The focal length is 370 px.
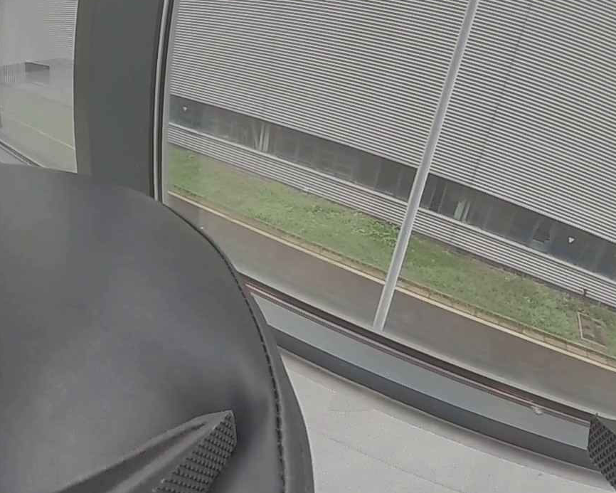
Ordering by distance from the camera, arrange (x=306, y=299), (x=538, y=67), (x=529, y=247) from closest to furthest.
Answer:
(x=538, y=67), (x=529, y=247), (x=306, y=299)

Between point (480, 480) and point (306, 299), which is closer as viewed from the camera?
point (480, 480)

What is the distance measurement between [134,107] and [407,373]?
71.5 cm

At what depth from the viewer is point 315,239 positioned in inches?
26.20

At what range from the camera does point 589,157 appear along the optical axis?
39.0 cm

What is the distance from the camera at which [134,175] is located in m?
0.766

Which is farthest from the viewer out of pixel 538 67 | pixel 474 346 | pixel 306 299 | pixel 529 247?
pixel 306 299

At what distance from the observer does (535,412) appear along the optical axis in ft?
1.686

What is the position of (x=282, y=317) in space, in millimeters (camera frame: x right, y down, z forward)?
(-49, 131, 689)

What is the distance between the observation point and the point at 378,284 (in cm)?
63.3

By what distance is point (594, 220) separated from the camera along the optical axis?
415 millimetres

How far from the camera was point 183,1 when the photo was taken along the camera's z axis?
631 mm

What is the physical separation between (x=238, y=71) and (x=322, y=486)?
66.6cm

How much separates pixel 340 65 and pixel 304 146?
145 millimetres

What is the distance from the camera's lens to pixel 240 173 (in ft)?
2.287

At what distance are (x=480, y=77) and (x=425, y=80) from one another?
0.079m

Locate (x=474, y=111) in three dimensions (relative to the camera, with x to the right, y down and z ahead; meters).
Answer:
(0.222, -0.189, 0.453)

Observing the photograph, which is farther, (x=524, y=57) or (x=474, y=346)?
(x=474, y=346)

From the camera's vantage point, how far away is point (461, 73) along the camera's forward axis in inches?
17.48

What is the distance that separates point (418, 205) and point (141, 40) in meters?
0.594

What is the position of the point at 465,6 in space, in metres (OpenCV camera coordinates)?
(0.194, -0.326, 0.408)

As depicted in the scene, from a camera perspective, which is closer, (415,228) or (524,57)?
(524,57)

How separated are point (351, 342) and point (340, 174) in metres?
0.293
